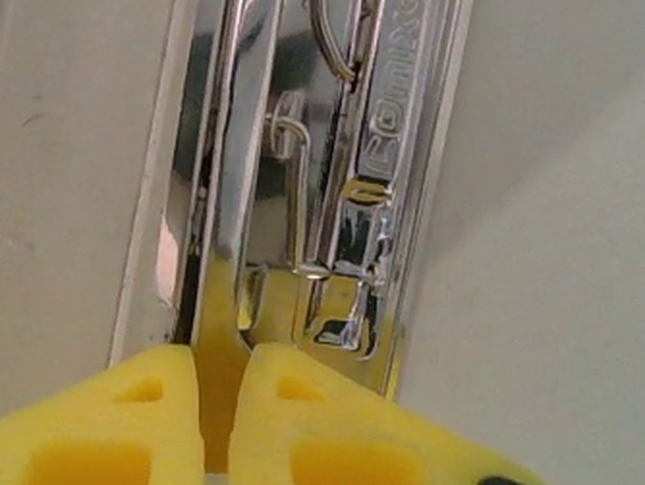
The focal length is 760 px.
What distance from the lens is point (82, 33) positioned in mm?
85

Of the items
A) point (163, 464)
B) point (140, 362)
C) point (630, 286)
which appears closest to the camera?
point (163, 464)

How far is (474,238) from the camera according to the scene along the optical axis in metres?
0.101

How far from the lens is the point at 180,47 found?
8.7 centimetres

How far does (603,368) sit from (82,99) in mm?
77

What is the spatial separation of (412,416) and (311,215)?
0.083ft

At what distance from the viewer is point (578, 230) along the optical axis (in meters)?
0.106

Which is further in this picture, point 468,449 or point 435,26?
point 435,26

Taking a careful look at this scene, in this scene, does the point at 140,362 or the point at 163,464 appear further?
the point at 140,362

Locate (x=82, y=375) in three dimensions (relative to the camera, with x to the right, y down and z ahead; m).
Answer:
(-0.029, 0.016, 0.092)

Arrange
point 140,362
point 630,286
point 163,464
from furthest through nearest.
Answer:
1. point 630,286
2. point 140,362
3. point 163,464

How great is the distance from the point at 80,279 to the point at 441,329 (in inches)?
1.81

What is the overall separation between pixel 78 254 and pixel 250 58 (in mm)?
31

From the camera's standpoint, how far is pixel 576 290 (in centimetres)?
10.7

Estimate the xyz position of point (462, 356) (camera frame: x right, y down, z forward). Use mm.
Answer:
(18, 14, 103)

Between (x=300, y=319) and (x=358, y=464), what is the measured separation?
0.074 ft

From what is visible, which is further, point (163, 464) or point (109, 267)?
point (109, 267)

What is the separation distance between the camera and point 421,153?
9.6cm

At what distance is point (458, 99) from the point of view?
9.7 centimetres

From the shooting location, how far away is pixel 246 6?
83 millimetres

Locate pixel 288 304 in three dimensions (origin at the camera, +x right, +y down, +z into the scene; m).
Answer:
(-0.004, 0.007, 0.092)

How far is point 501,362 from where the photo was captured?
0.346 feet
